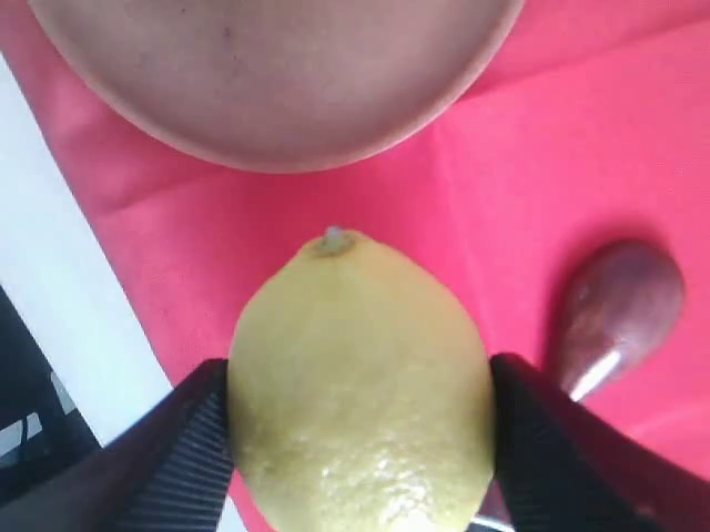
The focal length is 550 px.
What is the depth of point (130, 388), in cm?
22.1
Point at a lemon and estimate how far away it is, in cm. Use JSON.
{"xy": [361, 388], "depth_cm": 9.4}
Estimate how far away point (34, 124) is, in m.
0.187
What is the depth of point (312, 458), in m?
0.094
